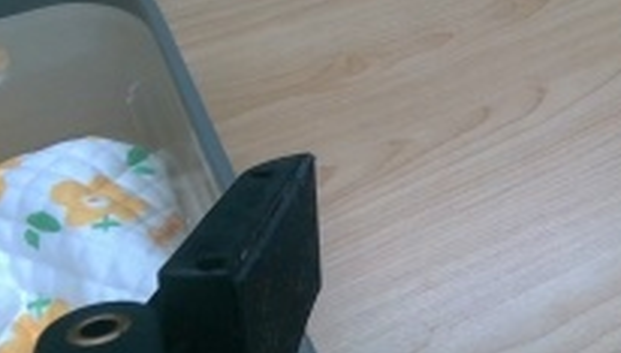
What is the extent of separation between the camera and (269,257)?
0.081 meters

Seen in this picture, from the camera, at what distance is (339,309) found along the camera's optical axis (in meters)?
0.259

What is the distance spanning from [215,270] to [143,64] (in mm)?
208

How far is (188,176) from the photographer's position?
0.839ft

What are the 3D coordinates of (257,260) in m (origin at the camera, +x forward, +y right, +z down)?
(0.077, -0.006, 0.010)

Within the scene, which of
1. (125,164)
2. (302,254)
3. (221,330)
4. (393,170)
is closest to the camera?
(221,330)

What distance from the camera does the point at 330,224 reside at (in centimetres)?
28.5

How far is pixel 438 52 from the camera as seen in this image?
0.344 meters

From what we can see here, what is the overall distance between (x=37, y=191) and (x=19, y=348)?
50 mm

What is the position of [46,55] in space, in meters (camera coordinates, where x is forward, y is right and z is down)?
(0.271, -0.098, -0.046)

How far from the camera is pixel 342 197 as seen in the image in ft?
0.960

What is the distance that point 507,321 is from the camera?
0.813ft

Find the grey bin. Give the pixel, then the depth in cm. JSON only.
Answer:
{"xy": [182, 89], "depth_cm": 21.3}

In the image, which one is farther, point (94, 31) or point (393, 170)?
point (393, 170)

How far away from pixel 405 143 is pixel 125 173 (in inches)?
4.85

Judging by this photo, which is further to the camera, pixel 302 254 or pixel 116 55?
pixel 116 55

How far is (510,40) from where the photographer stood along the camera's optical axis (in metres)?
0.346

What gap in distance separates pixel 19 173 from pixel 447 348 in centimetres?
16.3
